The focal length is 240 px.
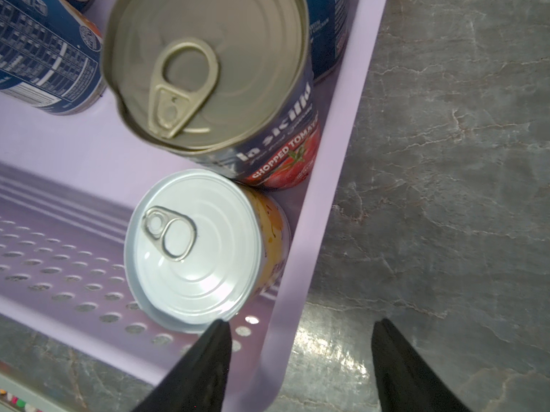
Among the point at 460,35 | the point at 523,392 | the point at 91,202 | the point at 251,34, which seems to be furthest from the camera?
the point at 91,202

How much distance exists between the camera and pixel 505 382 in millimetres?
144

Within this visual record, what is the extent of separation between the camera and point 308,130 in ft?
0.37

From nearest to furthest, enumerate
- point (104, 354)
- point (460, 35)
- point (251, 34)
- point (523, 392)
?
point (251, 34), point (104, 354), point (523, 392), point (460, 35)

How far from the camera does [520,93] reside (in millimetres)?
152

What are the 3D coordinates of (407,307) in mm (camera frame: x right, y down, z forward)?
(91, 65, 160)

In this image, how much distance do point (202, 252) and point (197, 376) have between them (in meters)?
0.06

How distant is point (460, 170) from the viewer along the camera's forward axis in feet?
0.52

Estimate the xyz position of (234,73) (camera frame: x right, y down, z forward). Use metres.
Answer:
(-0.013, -0.041, 0.081)

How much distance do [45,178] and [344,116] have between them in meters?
0.26

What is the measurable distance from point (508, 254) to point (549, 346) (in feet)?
0.19

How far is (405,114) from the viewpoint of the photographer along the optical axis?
16.8cm

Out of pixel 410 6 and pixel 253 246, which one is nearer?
pixel 253 246

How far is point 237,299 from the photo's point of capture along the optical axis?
112 millimetres

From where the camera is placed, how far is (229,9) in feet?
0.27

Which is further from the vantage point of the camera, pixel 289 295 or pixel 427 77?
pixel 427 77

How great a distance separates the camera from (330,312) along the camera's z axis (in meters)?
0.17

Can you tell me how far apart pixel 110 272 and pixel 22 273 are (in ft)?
0.13

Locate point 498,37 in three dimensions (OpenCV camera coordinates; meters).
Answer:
(0.163, -0.114, 0.157)

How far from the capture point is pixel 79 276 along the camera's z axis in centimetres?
15.8

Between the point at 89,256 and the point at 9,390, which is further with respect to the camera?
the point at 9,390

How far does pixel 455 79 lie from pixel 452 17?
0.05 m
